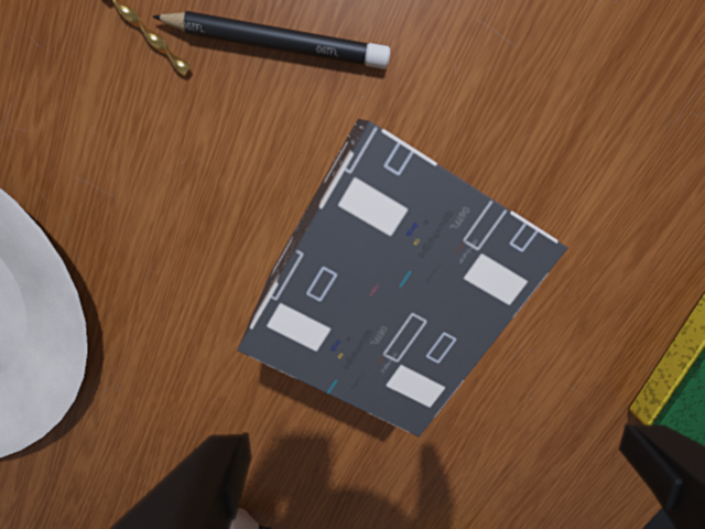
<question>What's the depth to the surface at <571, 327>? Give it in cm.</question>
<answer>about 27.3 centimetres</answer>
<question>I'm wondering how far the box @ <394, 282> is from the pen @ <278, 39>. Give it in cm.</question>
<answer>about 13.4 centimetres</answer>
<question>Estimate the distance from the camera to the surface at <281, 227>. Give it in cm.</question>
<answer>about 24.5 centimetres</answer>
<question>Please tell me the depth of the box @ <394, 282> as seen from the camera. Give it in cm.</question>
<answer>about 16.1 centimetres</answer>
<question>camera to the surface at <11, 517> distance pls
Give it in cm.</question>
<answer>about 31.1 centimetres</answer>
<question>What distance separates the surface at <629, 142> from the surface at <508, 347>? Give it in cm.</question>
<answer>about 14.0 centimetres</answer>
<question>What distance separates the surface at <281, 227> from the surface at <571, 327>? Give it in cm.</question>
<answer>about 19.5 centimetres</answer>
